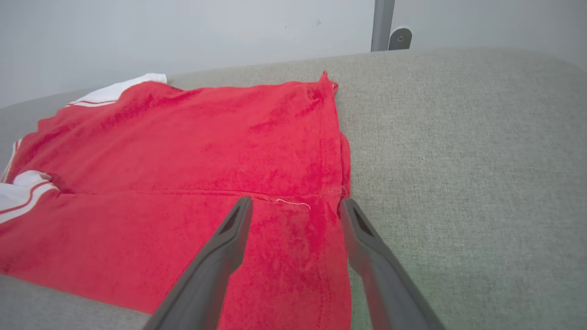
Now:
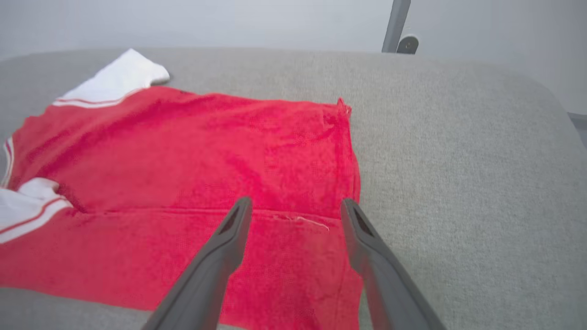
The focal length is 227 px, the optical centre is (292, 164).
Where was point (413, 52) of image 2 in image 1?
[407, 46]
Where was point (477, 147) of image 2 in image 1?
[503, 161]
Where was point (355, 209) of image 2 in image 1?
on the gripper
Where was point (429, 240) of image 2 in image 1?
[455, 310]
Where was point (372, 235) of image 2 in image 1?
on the gripper
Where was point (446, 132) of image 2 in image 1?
[459, 144]
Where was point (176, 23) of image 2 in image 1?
[150, 53]
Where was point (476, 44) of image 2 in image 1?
[478, 26]
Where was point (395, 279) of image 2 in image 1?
on the gripper
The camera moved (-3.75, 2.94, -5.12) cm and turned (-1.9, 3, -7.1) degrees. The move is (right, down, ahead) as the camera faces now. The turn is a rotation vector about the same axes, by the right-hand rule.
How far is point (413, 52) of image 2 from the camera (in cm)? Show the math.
Match in image 1: (407, 46)
Lens distortion: small
Corrected for the turn = (407, 46) rotated by (1.9, -3, 7.1) degrees = (408, 54)
Disparity in x = 408 − 413 = -5 px, too small to triangulate
Depth ≈ 58.0 cm
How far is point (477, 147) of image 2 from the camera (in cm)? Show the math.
Match in image 1: (503, 161)
Lens distortion: too large to triangulate
Depth ≈ 23.4 cm
